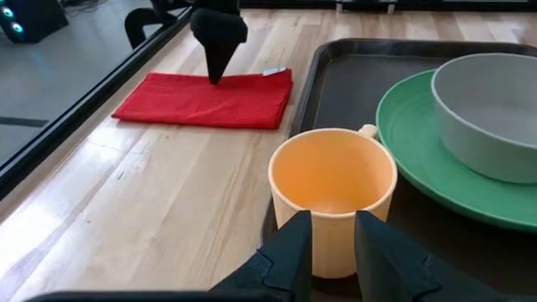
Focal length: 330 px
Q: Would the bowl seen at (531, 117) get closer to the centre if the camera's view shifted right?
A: Yes
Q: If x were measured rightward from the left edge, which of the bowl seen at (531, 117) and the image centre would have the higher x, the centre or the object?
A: The object
